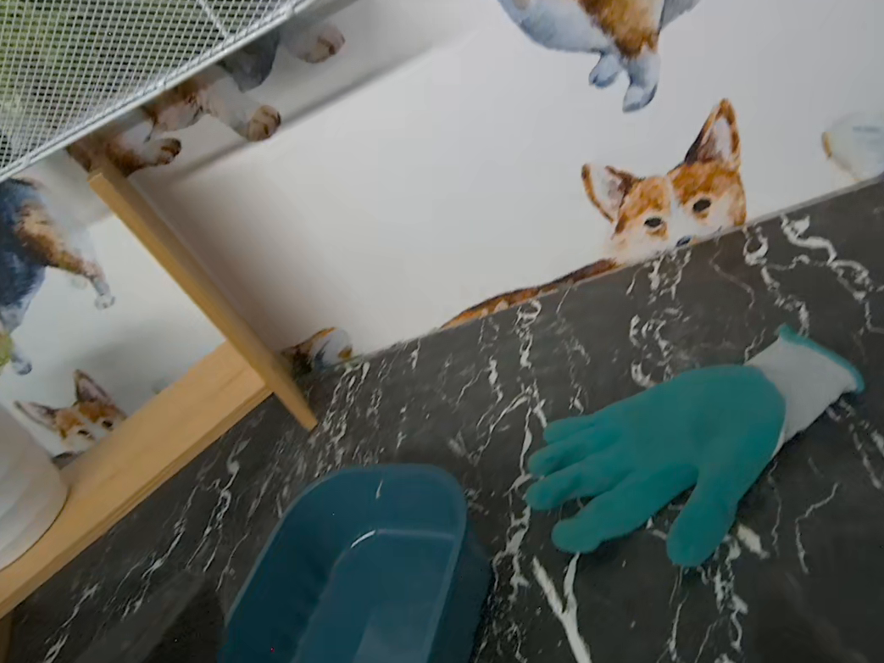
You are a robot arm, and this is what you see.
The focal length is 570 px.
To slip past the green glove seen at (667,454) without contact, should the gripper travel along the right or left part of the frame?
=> left
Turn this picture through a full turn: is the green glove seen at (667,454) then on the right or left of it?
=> right
